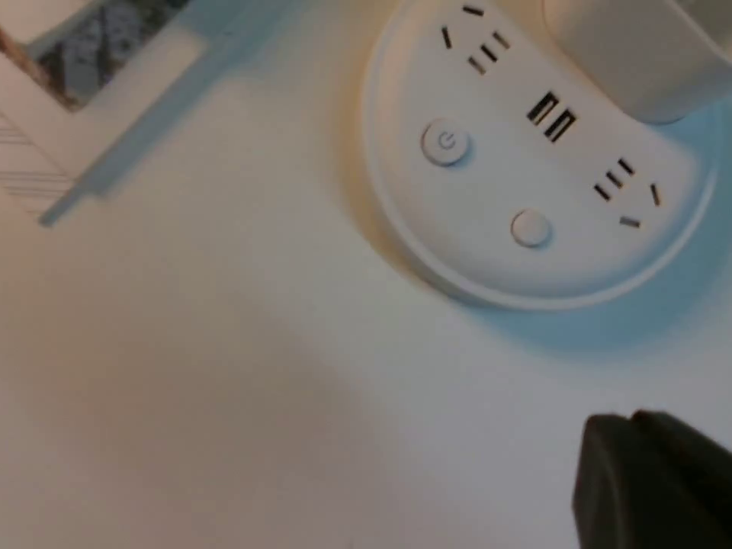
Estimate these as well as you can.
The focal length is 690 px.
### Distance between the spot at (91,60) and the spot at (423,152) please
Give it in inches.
I get 4.7 inches.

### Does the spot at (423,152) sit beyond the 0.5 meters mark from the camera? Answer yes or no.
no

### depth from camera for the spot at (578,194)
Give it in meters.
Close to 0.234 meters.

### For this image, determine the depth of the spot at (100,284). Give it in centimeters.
The spot at (100,284) sits about 24.1 centimeters away.

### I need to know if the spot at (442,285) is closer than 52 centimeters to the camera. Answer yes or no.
yes

